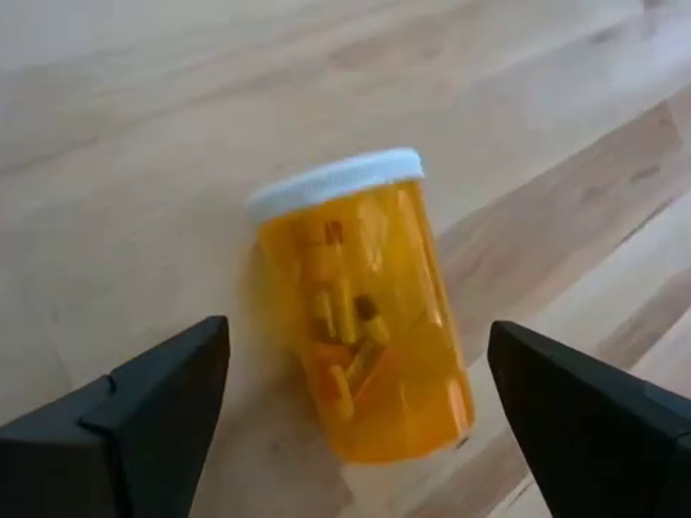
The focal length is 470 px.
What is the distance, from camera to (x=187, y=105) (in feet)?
0.42

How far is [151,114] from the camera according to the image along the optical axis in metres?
0.12

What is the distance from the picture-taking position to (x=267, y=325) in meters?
0.13

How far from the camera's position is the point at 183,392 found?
0.08 m

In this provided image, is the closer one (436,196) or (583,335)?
(436,196)

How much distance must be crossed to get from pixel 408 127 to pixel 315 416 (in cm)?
9.9

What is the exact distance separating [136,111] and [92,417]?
8.9 centimetres

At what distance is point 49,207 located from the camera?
0.357 ft

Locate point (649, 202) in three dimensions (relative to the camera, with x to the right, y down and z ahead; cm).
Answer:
(13.8, -2.6, 21.7)

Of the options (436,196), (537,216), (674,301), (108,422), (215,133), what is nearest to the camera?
(108,422)

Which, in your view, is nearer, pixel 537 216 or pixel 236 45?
pixel 236 45

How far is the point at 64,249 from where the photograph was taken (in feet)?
0.36

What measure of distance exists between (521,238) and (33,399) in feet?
0.53

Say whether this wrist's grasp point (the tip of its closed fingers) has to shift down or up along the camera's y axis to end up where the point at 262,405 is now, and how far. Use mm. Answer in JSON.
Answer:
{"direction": "down", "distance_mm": 20}

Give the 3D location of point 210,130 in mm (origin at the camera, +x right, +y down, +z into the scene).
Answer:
(-38, -36, 130)

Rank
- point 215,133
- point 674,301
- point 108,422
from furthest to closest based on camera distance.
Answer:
1. point 674,301
2. point 215,133
3. point 108,422

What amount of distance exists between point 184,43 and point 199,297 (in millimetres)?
72

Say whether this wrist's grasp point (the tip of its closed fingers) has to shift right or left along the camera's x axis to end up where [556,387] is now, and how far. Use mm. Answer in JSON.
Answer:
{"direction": "right", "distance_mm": 32}

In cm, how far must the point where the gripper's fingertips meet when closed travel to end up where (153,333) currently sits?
5.4

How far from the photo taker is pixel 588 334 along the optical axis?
186 mm

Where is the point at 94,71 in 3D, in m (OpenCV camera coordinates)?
(-0.066, -0.049, 0.118)

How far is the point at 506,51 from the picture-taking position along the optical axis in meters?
0.19

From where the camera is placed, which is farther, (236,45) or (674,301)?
(674,301)

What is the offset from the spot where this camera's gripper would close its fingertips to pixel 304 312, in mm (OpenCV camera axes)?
(-15, -7, 0)

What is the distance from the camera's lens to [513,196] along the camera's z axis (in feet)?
0.59

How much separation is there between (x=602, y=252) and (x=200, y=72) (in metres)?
0.17

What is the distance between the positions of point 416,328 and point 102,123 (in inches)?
3.73
